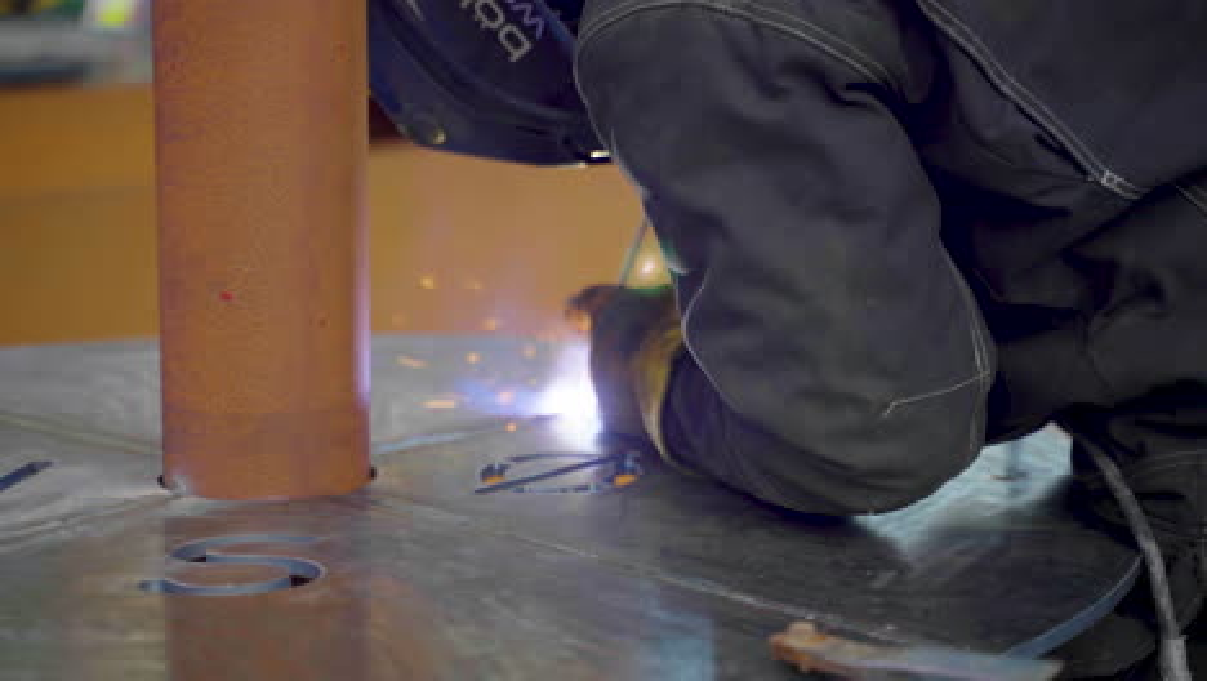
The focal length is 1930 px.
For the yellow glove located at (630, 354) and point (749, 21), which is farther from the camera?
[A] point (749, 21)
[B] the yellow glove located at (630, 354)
B
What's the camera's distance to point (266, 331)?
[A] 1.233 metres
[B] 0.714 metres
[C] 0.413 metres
A
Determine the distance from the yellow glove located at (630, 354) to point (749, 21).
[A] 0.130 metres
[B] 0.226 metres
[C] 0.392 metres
C
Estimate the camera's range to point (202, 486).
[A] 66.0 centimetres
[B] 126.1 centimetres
B
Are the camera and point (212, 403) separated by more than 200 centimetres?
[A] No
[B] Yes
A
